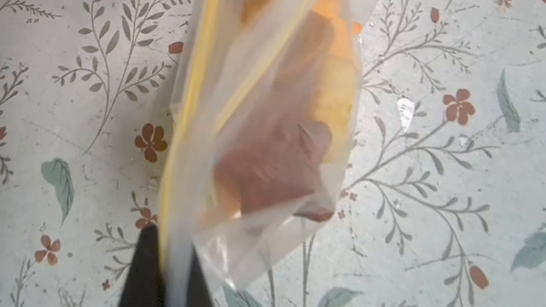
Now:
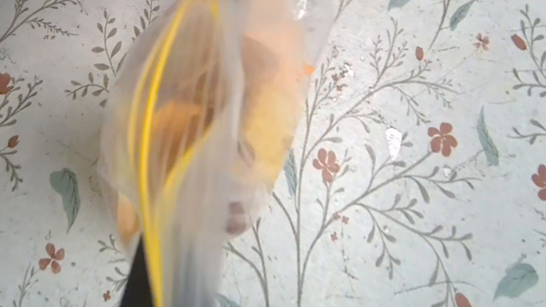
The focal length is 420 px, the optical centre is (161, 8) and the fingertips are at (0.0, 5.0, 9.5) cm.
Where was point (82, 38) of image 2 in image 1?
[67, 20]
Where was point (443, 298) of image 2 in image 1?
[457, 272]
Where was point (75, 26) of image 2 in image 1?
[60, 7]
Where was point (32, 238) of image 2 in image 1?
[26, 231]
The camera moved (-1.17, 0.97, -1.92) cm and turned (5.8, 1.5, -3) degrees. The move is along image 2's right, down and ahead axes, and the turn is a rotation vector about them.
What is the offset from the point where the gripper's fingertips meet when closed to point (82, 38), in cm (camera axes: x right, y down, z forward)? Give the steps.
Match in image 1: (67, 20)
Lens distortion: small
Without the rotation = (67, 20) rotated by (-5.8, -1.5, 3) degrees = (53, 58)
Shift in x = 53 - 82 = -29 px
Pixels from centre = 53 - 161 = -108 px
Depth = (focal length × move right - pixels from centre × move ahead) / shift = (420 × (-1.17) - (-108) × (-1.92)) / (-29) = (-491.4 - 207.36) / (-29) = -698.76 / (-29) = 24.1 cm
Right of the camera = (x - centre x) × depth / focal length = (82 - 161) × 24.1 / 420 = -4.5 cm
Down from the camera = (y - centre y) × depth / focal length = (38 - 8) × 24.1 / 420 = 1.7 cm
From the fingertips = (right, down, depth) - fingertips = (-4.5, 1.7, 24.1) - (0.0, 5.0, 9.5) = (-4.5, -3.3, 14.6) cm
Would the fingertips close on that exact spot? no
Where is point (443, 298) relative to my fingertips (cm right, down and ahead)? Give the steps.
Match in image 1: (457, 272)
Lens distortion: small
Without the rotation = (457, 272) rotated by (-5.8, -1.5, 3) degrees = (446, 346)
Shift in y = 346 - 298 = 48 px
Pixels from centre = 346 - 8 = 338 px
Depth = (focal length × move down - pixels from centre × move ahead) / shift = (420 × 0.97 - 338 × (-1.92)) / 48 = (407.4 - (-648.96)) / 48 = 1056.36 / 48 = 22.0 cm
Right of the camera ≈ 14.8 cm
Down from the camera ≈ 14.3 cm
From the fingertips = (right, down, depth) - fingertips = (14.8, 14.3, 22.0) - (0.0, 5.0, 9.5) = (14.8, 9.3, 12.5) cm
Would the fingertips close on that exact spot? no
